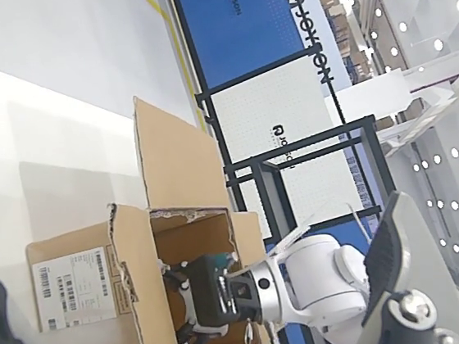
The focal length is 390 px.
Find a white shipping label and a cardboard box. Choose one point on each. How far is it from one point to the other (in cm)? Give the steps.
White shipping label: at (75, 289), depth ~ 41.0 cm
Cardboard box: at (108, 310), depth ~ 38.9 cm
Gap across the image ~ 4.2 cm
Depth gap = 41.0 - 38.9 = 2.1 cm
Straight-line distance = sqrt(gap across the image**2 + depth gap**2) = sqrt(4.2**2 + 2.1**2) = 4.7 cm
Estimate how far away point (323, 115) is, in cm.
326.4
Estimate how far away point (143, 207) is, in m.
0.74
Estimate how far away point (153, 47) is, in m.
3.01
